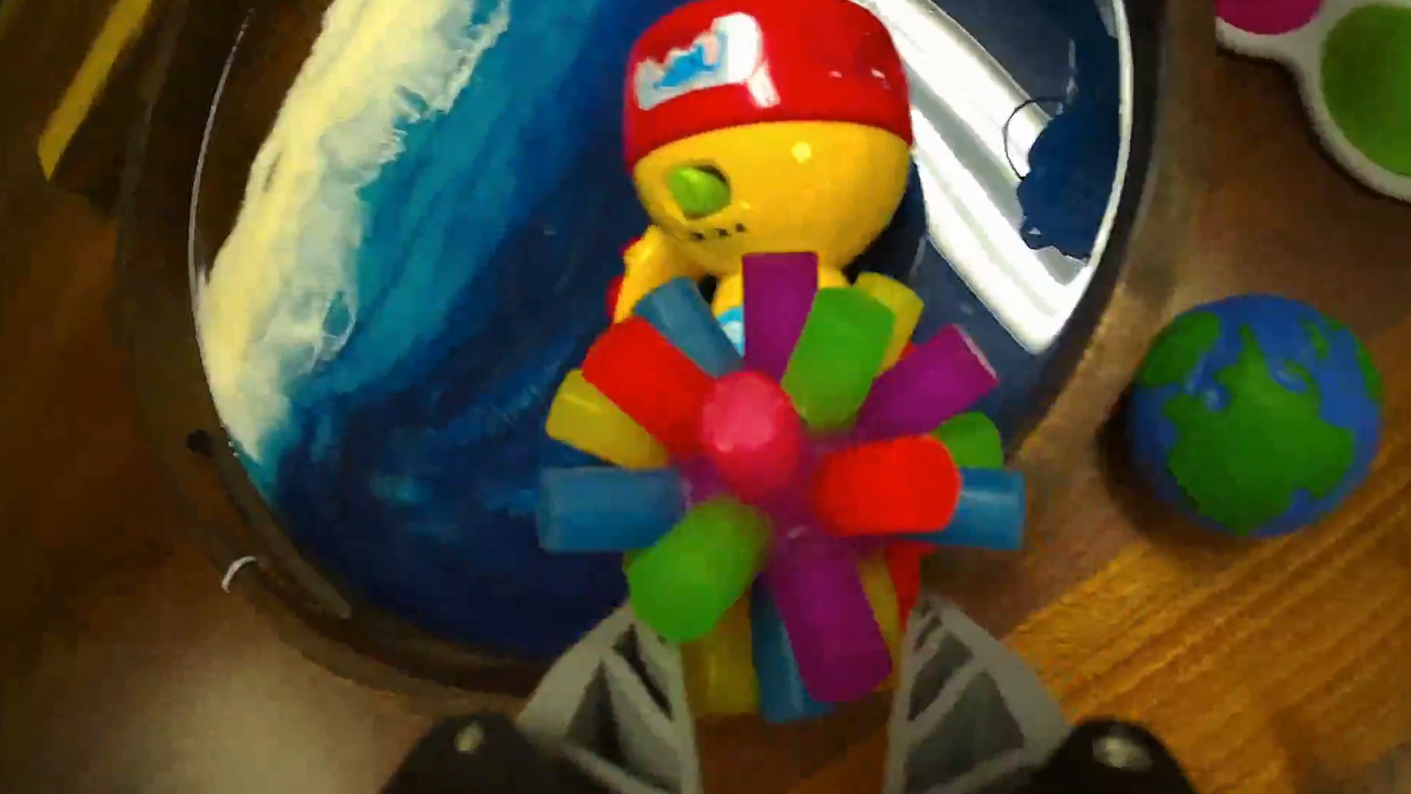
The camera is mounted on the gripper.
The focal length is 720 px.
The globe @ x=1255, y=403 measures 5.8 centimeters across.
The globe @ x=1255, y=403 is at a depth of 15.4 centimeters.
